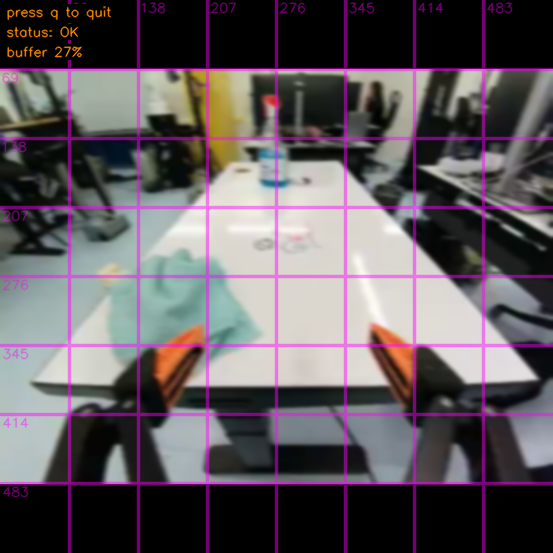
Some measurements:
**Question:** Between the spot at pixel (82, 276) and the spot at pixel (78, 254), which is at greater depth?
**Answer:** The spot at pixel (78, 254).

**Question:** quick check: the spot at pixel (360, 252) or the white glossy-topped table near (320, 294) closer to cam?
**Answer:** The white glossy-topped table near (320, 294).

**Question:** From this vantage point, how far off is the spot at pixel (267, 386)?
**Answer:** Roughly 0.22 m.

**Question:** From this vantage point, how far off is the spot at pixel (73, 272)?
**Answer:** Roughly 1.65 m.

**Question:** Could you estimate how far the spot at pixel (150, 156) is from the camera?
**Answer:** Roughly 3.16 m.

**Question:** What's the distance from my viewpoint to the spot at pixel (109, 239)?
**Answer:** Roughly 2.04 m.

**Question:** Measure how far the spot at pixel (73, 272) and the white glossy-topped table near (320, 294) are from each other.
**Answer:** Roughly 2.22 m.

